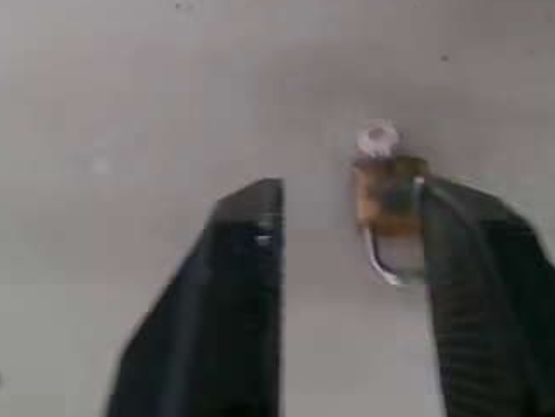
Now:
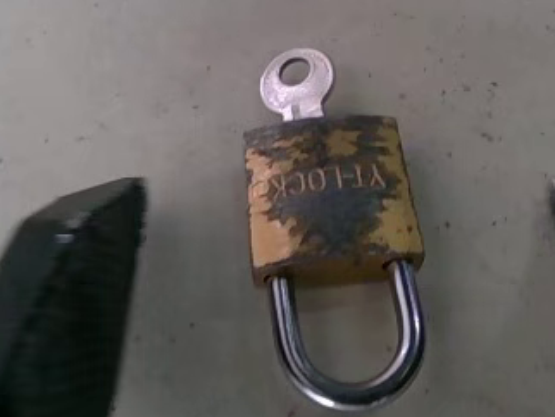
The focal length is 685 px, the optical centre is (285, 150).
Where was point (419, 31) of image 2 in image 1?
[438, 132]
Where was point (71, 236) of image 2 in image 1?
on the gripper
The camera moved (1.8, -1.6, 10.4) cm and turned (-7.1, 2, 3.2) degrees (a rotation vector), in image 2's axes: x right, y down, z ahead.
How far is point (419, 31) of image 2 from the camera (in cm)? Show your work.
Match in image 1: (438, 132)
Lens distortion: small
With the camera's turn undone = (438, 132) rotated by (7.1, -2, -3.2) degrees = (411, 39)
Shift in x = 411 − 419 = -8 px, too small to triangulate
Estimated depth ≈ 11.9 cm
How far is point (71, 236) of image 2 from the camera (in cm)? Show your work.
Match in image 1: it moves with the camera, so can't triangulate
Estimated depth ≈ 8.1 cm
